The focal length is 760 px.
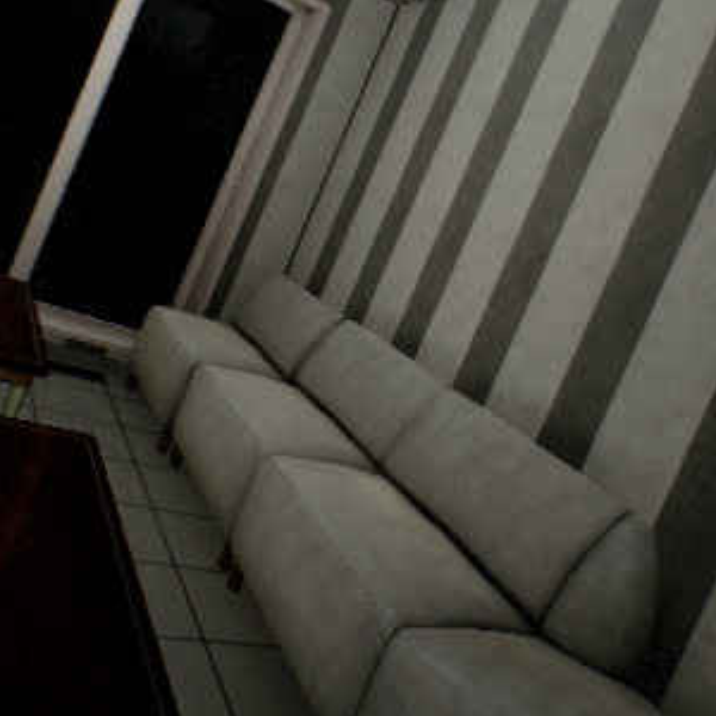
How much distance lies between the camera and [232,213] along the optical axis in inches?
219

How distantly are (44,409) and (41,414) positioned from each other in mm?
83

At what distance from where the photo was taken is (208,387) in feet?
13.6

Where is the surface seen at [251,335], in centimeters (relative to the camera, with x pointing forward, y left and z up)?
(531, 72, 18)

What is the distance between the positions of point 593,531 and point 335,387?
6.24 feet

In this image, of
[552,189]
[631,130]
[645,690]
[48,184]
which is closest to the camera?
[645,690]

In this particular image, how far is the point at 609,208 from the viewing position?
3.18 metres

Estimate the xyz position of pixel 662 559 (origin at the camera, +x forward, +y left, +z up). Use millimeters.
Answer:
(2590, -1024, -662)

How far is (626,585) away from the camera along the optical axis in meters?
2.56

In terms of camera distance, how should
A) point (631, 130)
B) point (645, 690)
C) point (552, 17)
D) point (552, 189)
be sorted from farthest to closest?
point (552, 17) > point (552, 189) > point (631, 130) > point (645, 690)

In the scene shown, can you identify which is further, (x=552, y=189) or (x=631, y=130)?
(x=552, y=189)

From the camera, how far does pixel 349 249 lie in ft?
16.7

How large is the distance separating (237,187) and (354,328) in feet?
5.64

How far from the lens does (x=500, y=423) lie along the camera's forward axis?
11.0 feet

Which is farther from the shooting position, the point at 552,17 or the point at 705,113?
the point at 552,17

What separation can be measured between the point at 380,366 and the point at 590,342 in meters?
1.34

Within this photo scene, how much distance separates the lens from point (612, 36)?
11.3 feet

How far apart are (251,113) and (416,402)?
289 centimetres

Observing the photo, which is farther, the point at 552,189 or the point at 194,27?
the point at 194,27

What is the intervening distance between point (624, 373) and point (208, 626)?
1872 mm

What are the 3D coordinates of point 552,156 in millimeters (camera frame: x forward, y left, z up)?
(3581, -947, 990)

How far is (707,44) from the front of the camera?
295 cm

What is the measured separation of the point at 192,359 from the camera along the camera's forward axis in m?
4.43
